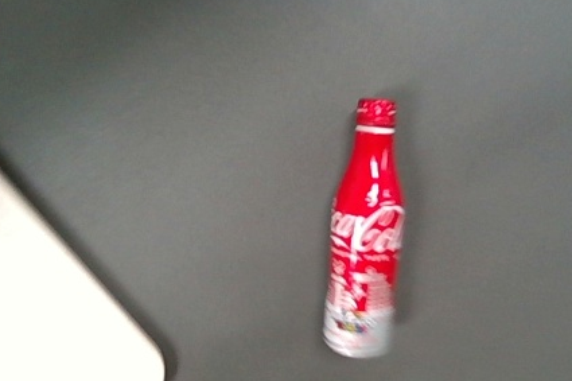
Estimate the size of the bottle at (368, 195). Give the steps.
Real size ~ 18.5 cm
Edges: (355, 357), (377, 98)
Size in the image = sqrt((377 - 355)**2 + (357 - 98)**2) = 260 px
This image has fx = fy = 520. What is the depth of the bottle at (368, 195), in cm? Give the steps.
Distance from the camera = focal length * real size / size in the image = 520 * 18.5 / 260 = 37.0 cm
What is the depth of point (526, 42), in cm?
36.4
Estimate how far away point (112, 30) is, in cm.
35.0
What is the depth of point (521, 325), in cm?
42.6
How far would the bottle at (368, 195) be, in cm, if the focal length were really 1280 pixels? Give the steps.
Distance from the camera = focal length * real size / size in the image = 1280 * 18.5 / 260 = 91.1 cm
